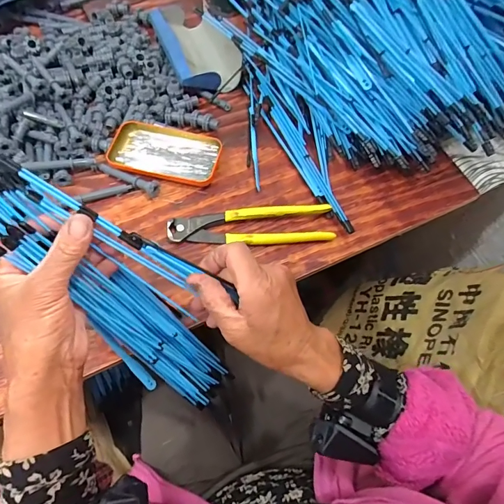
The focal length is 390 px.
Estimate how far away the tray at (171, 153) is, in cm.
53.2
